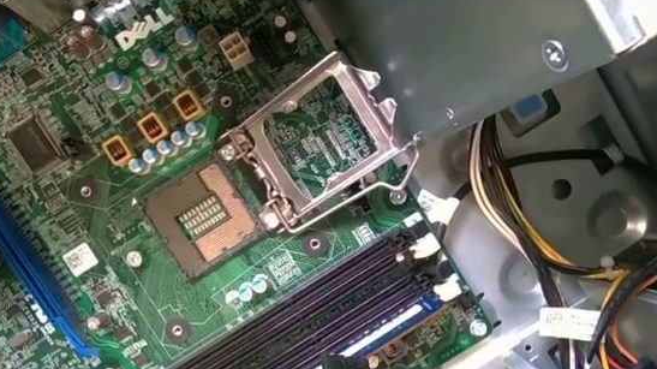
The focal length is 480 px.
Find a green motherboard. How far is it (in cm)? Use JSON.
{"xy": [53, 121], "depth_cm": 20.9}
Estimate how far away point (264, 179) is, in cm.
20.6
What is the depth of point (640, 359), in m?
0.202
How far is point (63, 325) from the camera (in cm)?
20.3
